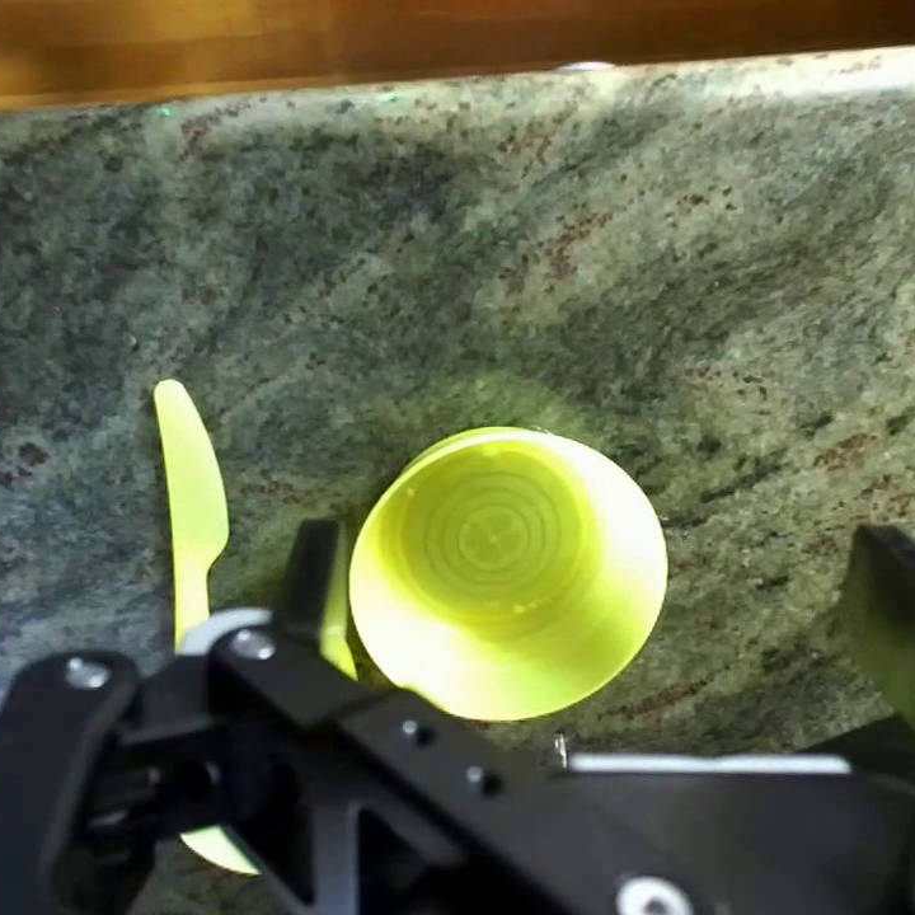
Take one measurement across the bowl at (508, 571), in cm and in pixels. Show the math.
Real span ≈ 12.1 cm
Edges: (375, 503), (643, 646)
Span in pixels = √((643 - 375)² + (646 - 503)²) = 304 px
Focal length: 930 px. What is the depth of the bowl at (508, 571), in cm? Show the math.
Depth = focal length × real span / span in pixels = 930 × 12.1 / 304 = 37.0 cm
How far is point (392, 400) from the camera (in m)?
0.374
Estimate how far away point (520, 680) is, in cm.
38.8
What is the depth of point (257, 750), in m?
0.107
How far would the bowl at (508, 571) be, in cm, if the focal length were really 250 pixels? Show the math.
Depth = focal length × real span / span in pixels = 250 × 12.1 / 304 = 10.0 cm
